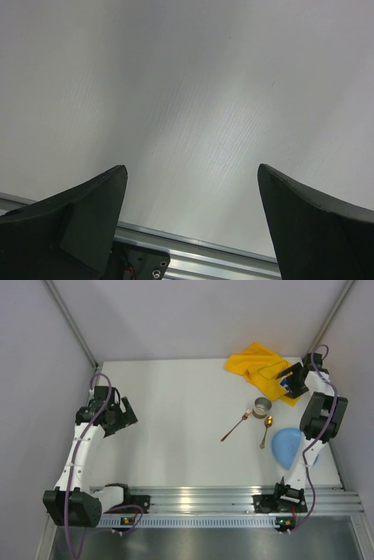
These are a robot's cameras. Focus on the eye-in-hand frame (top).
Give the straight-line distance between the rail @ column 199, row 248 and the tool tip.
(A) 29cm
(B) 41cm
(C) 21cm
=> (A)
